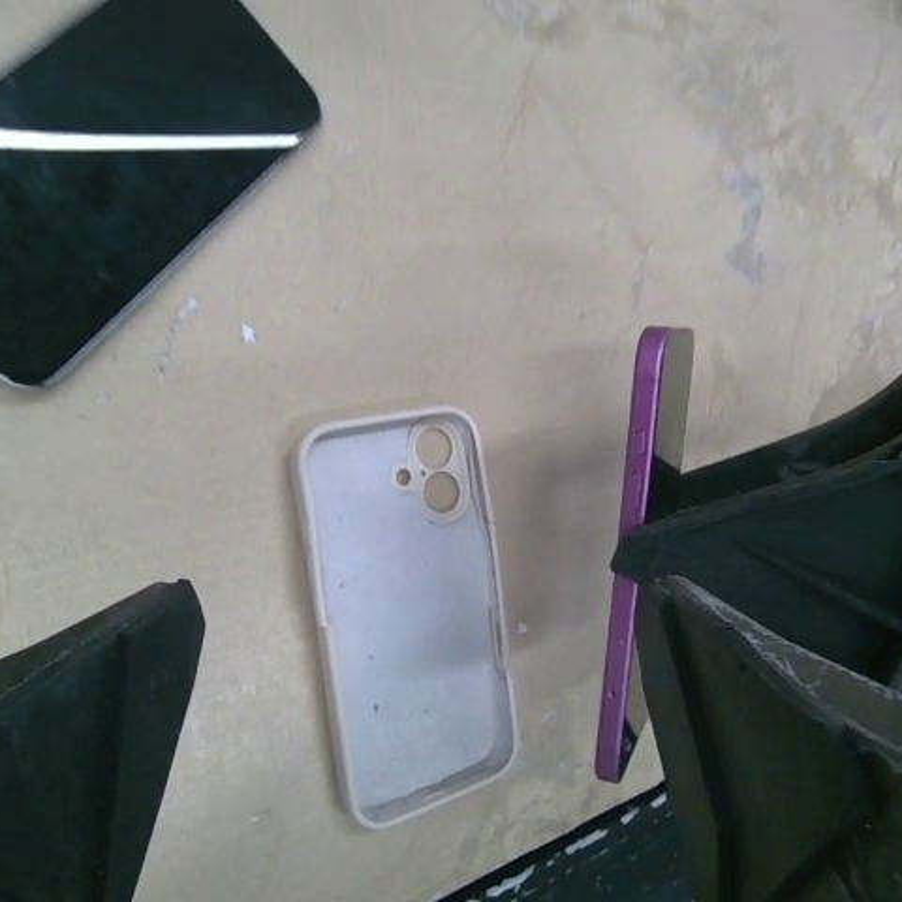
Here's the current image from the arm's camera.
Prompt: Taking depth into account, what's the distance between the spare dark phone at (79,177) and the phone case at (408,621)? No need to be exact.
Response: about 19 centimeters

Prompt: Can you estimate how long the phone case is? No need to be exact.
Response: about 16 centimeters

